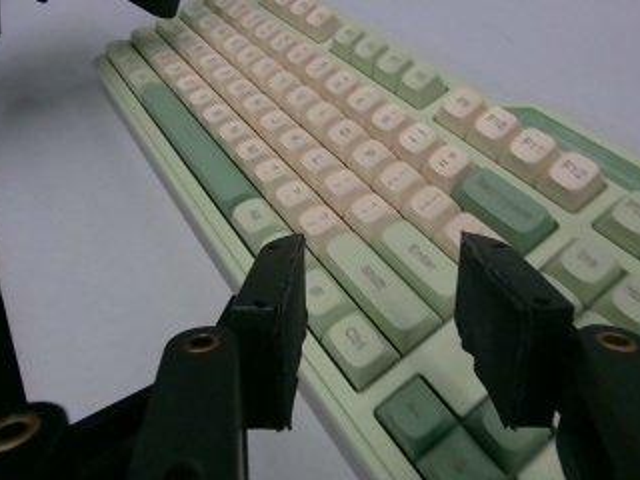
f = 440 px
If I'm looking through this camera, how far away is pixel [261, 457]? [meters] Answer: Roughly 0.153 meters from the viewpoint.
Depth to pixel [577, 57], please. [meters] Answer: The depth is 0.249 meters.
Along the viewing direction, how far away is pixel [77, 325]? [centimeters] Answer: 20.1 centimeters, roughly.
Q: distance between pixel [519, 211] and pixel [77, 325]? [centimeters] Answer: Around 19.3 centimeters, point to point.
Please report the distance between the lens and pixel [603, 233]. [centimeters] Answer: Somewhere near 14.8 centimeters.
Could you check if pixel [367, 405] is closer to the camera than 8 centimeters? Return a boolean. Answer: false
